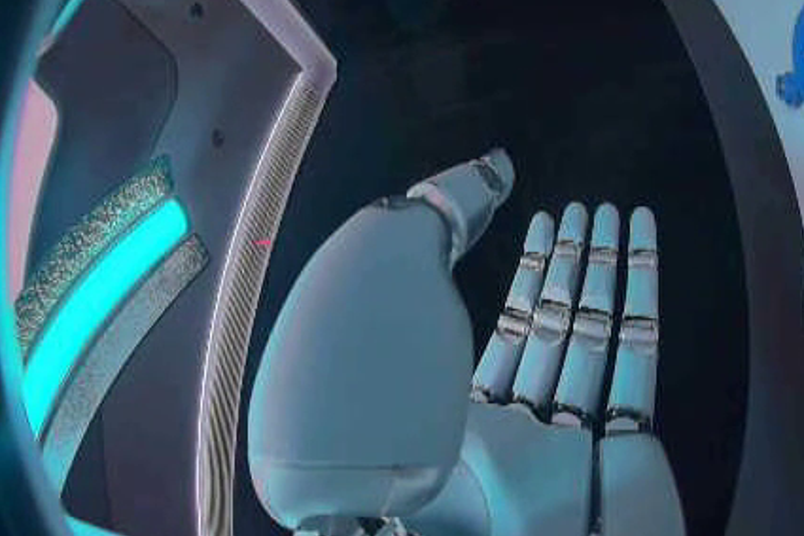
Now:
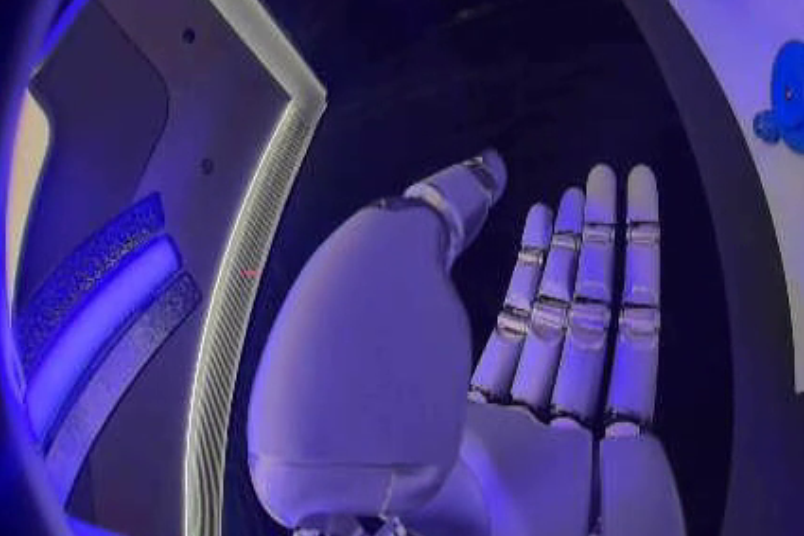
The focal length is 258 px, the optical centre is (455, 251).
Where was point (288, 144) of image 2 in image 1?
[299, 114]
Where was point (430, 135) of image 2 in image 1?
[442, 104]
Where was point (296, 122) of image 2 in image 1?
[306, 91]
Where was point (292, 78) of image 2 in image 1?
[302, 49]
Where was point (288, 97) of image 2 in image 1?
[298, 68]
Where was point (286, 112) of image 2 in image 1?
[296, 83]
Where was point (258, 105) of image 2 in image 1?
[268, 75]
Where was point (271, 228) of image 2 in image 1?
[282, 197]
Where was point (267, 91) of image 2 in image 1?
[277, 62]
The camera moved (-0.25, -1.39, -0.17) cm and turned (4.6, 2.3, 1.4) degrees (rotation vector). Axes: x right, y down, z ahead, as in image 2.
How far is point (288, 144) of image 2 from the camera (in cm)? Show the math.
Same point in image 1: (299, 114)
Lens distortion: too large to triangulate
Estimated depth: about 131.9 cm
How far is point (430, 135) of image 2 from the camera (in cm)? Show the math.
Same point in image 1: (442, 104)
Lens distortion: too large to triangulate
Estimated depth: about 93.7 cm
